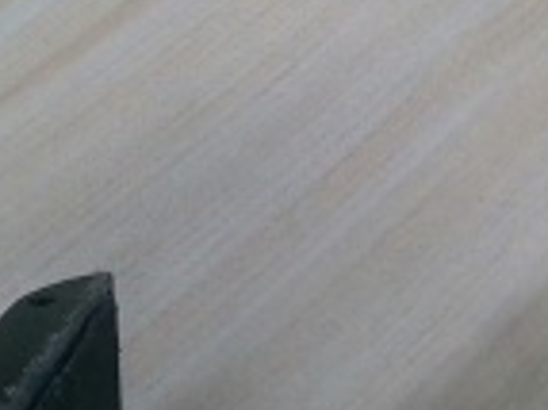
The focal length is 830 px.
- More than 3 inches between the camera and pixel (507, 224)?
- Yes.
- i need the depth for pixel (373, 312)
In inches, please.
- ~5.1 inches.
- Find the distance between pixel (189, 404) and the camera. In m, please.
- ~0.123 meters.
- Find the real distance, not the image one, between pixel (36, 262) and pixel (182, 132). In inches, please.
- ~1.3 inches.
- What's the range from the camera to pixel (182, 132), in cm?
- ~14.3 centimeters.
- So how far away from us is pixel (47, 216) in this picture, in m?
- ~0.135 meters.
